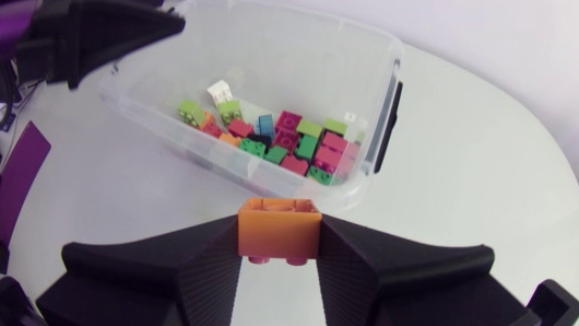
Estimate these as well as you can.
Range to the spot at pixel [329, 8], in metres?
0.494 m or so.

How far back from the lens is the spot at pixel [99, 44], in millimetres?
About 96 mm.

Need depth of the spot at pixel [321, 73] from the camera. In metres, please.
That's 0.286 m.

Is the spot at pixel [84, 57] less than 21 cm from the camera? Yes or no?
Yes.

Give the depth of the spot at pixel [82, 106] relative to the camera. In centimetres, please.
I'd estimate 42.3 cm.

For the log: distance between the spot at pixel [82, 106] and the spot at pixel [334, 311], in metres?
I'd say 0.638 m.

